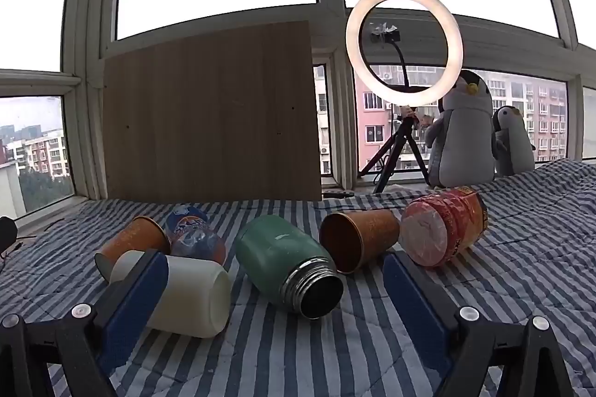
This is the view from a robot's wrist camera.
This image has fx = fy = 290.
What's the actual width across the green bottle? Tell me briefly.

Probably around 7.1 centimeters.

Between the green bottle and the brown cup at 377,236, which is at greater depth? Answer in a sentence.

The brown cup, it's more distant.

